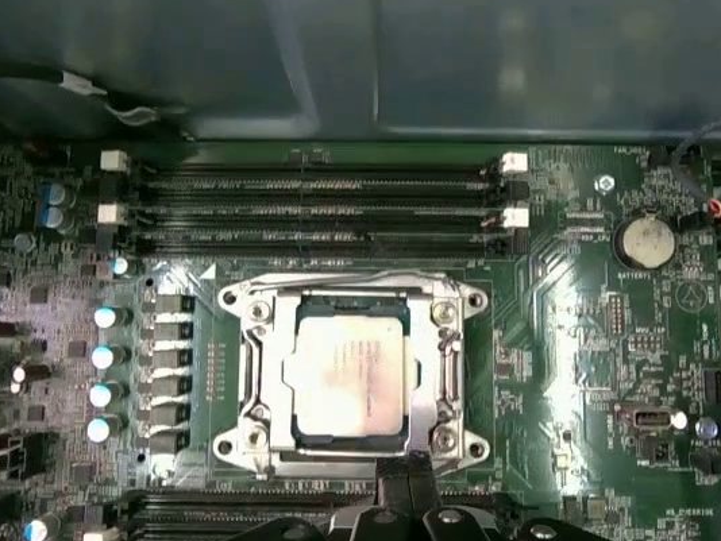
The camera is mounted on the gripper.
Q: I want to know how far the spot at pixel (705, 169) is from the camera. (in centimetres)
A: It's 20.9cm away.
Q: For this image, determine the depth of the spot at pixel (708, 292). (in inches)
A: I'd say 8.0in.
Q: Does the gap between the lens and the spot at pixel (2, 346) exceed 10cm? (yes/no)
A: yes
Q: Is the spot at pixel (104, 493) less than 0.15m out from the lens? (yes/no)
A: no
